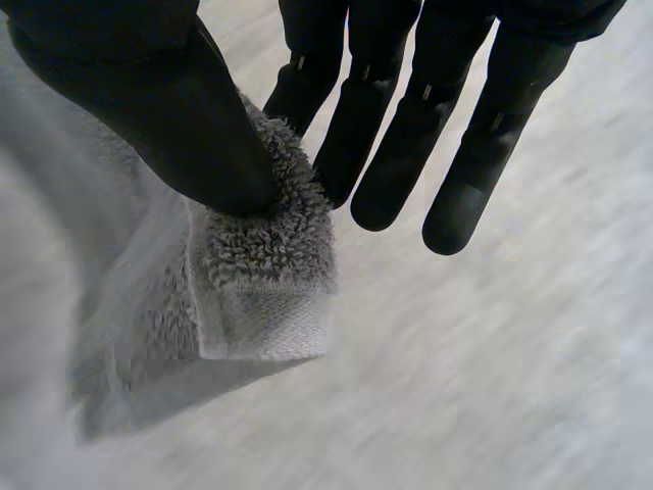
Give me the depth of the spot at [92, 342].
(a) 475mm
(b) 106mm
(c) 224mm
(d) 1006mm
a
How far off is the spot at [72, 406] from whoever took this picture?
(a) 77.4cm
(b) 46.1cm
b
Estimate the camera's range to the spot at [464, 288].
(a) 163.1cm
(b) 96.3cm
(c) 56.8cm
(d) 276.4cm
c
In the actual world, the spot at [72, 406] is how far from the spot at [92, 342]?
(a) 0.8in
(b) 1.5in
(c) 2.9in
c
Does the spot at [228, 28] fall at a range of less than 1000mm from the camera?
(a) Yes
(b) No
a
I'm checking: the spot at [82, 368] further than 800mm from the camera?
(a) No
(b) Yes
a
